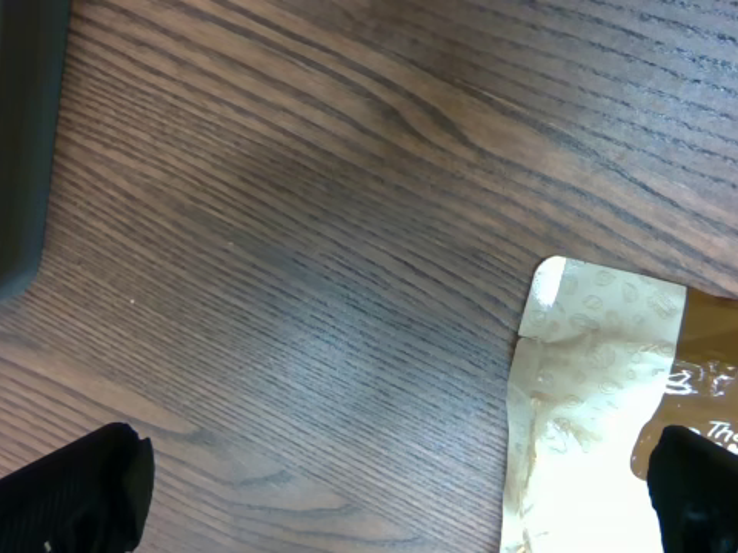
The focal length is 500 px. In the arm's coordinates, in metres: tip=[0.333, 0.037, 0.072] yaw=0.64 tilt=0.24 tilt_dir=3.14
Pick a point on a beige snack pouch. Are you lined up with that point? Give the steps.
Beige snack pouch: at (646, 355)
Going straight down, the gripper lands at: (426, 303)
Offset right in the image ≈ 0.071 m
Offset up in the image ≈ -0.010 m
Image right, in the arm's axes = (cos(yaw), sin(yaw)) = (cos(0.64), sin(0.64)) = (0.802, 0.597)
Image up, in the arm's axes = (-sin(yaw), cos(yaw)) = (-0.597, 0.802)
Move = offset right × image right + offset up × image up = 0.071 × (0.802, 0.597) + (-0.010) × (-0.597, 0.802) = (0.063, 0.034) m
Goal = tip + move = (0.333, 0.037) + (0.063, 0.034) = (0.396, 0.071) m
Length of the move = √(0.063² + 0.034²) = 0.072 m
Lined up (within 0.02 m)? 0.072 ≥ 0.02, so no
